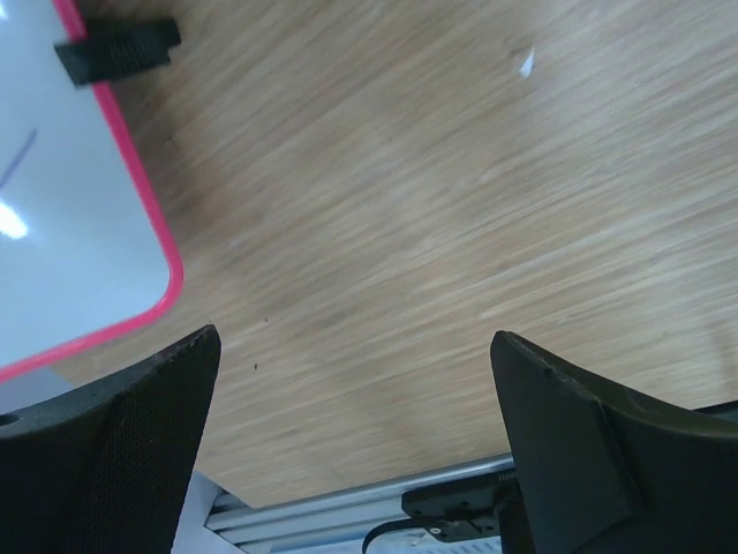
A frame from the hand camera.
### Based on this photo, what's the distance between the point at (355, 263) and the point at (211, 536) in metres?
0.366m

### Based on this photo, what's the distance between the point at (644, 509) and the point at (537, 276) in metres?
0.145m

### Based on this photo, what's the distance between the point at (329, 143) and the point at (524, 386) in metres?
0.116m

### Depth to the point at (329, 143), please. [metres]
0.180m

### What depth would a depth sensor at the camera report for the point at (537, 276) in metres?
0.207m

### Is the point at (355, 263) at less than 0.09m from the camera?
Nope

